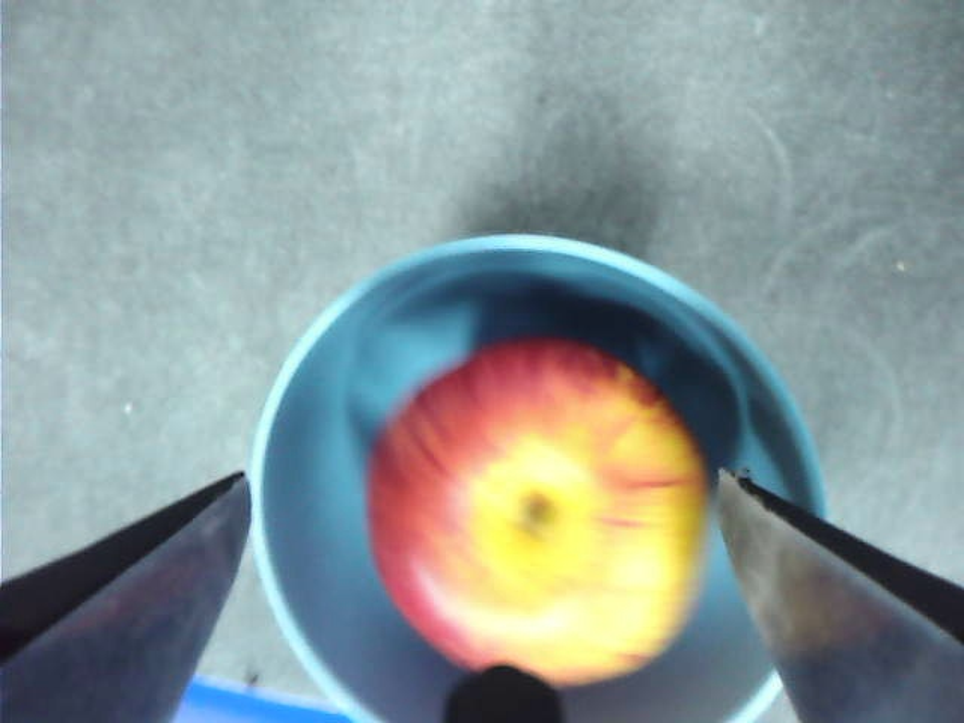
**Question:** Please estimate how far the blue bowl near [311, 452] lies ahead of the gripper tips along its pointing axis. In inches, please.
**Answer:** Estimated 1.2 in.

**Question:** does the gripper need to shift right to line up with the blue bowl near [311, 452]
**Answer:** no

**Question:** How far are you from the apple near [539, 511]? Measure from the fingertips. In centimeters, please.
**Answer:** Looks like 1.0 cm.

